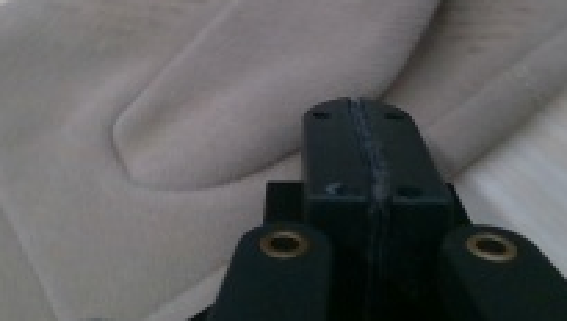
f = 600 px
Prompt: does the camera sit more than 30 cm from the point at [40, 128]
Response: nope

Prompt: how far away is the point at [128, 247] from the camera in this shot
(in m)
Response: Close to 0.108 m.

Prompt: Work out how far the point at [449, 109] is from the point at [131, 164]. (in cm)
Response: About 6.1 cm, straight-line.

